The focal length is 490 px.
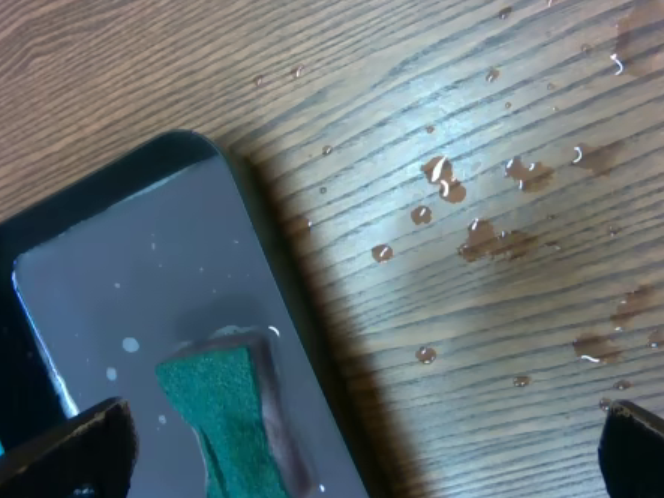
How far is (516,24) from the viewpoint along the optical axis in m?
0.205

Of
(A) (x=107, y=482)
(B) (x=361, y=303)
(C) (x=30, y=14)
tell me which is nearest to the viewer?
(A) (x=107, y=482)

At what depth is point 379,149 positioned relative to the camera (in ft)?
0.755

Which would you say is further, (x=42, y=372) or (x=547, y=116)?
(x=42, y=372)

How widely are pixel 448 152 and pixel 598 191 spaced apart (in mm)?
68

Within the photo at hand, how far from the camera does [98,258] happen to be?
281 mm

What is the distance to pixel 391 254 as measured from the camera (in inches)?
9.26

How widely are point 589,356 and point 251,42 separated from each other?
0.220 meters

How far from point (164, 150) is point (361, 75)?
0.100m

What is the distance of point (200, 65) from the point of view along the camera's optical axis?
25.2 centimetres

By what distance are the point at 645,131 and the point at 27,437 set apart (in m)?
0.348

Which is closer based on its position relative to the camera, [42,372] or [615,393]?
[615,393]

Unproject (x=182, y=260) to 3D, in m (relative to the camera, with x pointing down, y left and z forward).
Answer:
(0.006, 0.079, 0.266)

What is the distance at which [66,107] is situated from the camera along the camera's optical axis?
0.915 ft

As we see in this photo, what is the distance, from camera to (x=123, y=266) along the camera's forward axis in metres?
0.277

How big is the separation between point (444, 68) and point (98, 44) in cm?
18.5

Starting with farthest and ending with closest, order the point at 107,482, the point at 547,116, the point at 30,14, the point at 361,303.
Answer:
the point at 30,14 > the point at 361,303 > the point at 547,116 > the point at 107,482

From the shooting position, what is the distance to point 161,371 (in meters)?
0.248

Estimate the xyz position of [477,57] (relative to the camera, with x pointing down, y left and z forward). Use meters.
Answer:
(-0.085, -0.065, 0.212)

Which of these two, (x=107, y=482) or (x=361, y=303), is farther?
(x=361, y=303)

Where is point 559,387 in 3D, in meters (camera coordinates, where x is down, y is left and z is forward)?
(0.065, -0.107, 0.220)

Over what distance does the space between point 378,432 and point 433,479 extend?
0.036 meters

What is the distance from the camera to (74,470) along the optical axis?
0.079 meters
